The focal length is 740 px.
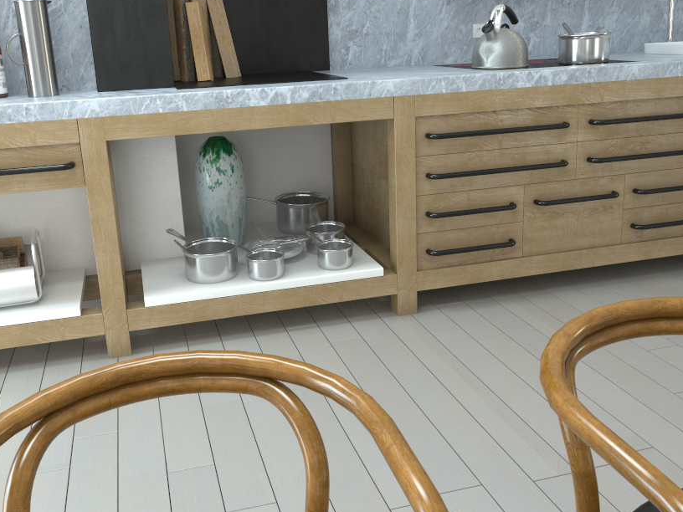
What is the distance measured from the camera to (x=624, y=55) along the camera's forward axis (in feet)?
12.3

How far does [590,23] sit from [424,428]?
272 cm

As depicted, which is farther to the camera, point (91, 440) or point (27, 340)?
point (27, 340)

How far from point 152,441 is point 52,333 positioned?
742 millimetres

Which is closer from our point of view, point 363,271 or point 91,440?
point 91,440

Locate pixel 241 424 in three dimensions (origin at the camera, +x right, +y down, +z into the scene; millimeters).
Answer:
(-307, 517, 2289)

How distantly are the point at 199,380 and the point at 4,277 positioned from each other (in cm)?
189

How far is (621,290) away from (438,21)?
1601 mm

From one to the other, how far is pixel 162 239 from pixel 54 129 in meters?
0.83

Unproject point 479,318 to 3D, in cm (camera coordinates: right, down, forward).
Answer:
(56, 25, 303)

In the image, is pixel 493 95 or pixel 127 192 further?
pixel 127 192

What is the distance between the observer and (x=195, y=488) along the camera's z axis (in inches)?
78.0

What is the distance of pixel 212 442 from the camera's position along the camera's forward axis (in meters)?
2.20

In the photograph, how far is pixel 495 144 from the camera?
3.01 metres

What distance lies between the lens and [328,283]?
2.96 m

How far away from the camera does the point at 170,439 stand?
2.22 m

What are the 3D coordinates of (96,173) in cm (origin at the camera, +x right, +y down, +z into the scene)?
(-86, -29, 259)

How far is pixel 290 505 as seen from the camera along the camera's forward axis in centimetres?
190

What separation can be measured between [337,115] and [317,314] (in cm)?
86

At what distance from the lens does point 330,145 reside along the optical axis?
12.4 ft

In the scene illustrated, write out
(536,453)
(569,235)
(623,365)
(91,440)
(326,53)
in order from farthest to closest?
1. (326,53)
2. (569,235)
3. (623,365)
4. (91,440)
5. (536,453)

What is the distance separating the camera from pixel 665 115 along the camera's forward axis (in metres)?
3.14

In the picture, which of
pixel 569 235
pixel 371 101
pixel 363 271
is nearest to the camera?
pixel 371 101
